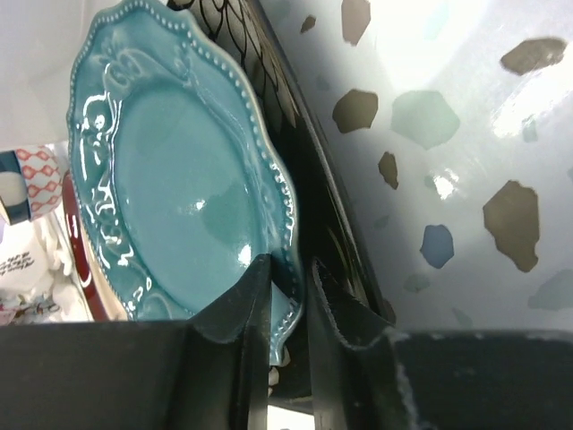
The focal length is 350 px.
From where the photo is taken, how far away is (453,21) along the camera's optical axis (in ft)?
0.328

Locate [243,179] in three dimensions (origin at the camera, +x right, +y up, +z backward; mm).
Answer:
(-23, 19, -161)

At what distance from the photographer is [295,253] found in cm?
12.4

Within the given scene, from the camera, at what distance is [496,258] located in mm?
107

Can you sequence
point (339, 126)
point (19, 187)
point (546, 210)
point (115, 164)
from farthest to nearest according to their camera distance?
1. point (19, 187)
2. point (115, 164)
3. point (339, 126)
4. point (546, 210)

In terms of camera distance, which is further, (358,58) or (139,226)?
(139,226)

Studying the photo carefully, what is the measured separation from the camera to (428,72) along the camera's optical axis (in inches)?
4.27

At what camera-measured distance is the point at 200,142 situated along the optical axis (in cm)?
17.6

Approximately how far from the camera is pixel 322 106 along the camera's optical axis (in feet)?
0.464

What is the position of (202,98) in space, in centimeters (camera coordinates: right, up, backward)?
(-3.9, 5.3, -15.2)

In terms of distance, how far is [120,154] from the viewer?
0.223m

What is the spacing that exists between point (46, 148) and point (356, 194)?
0.484 meters

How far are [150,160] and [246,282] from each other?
135mm

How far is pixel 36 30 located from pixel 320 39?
7.21 inches

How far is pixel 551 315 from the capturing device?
3.94 inches

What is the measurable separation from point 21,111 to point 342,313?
0.906ft

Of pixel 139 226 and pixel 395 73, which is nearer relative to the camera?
pixel 395 73
